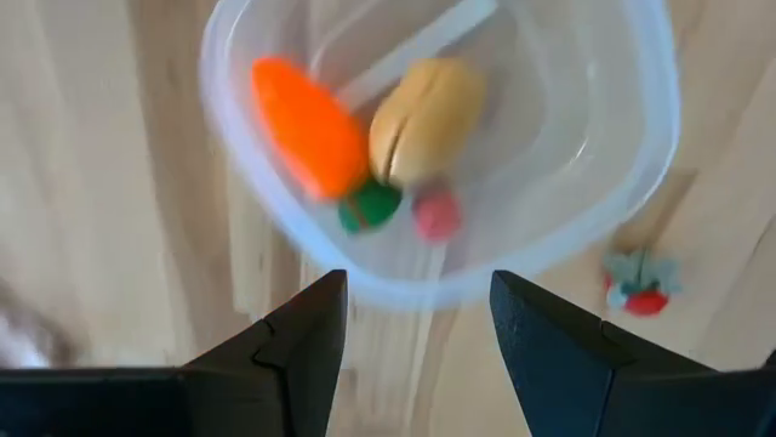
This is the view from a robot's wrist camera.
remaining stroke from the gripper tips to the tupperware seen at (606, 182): 11 cm
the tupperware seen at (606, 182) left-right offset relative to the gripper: 11 cm to the right
